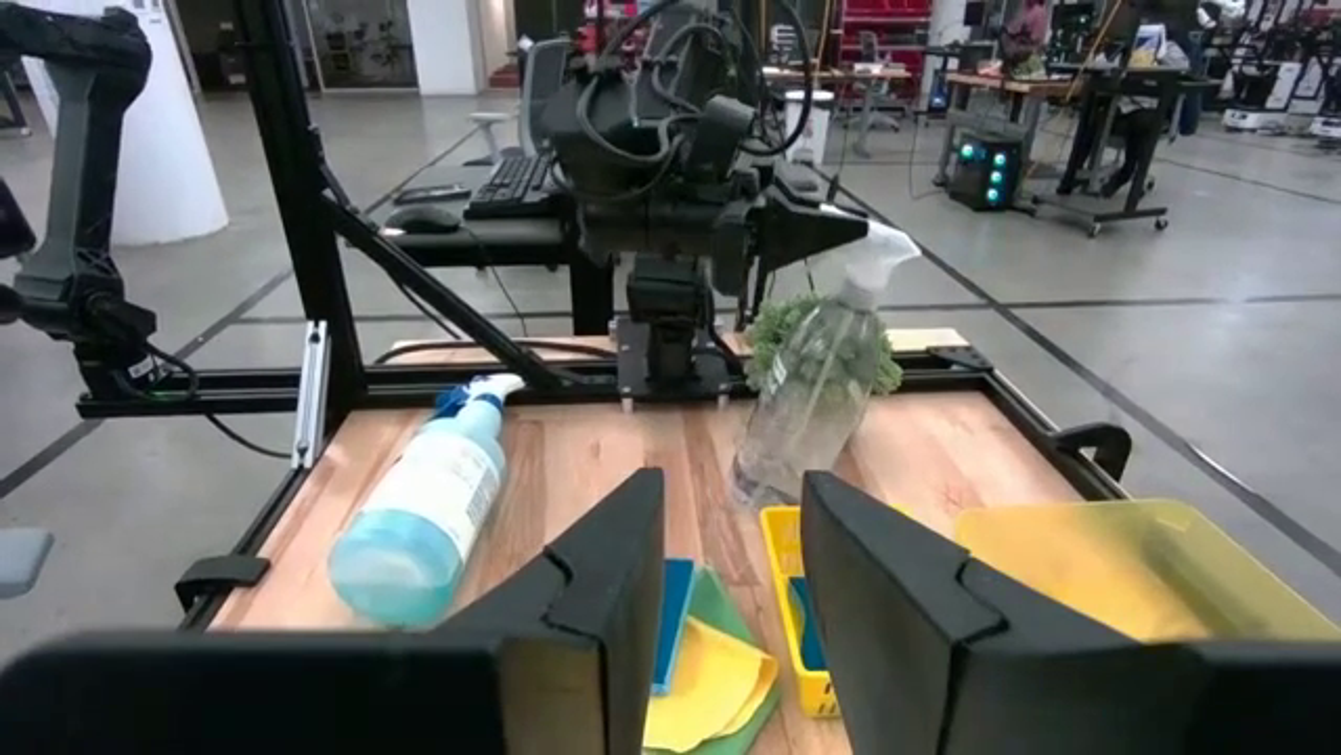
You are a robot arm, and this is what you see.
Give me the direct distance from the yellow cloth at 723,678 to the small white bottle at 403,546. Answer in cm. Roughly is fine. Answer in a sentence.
Between the yellow cloth at 723,678 and the small white bottle at 403,546, the distance is 23 cm.

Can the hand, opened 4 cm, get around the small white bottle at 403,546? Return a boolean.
False

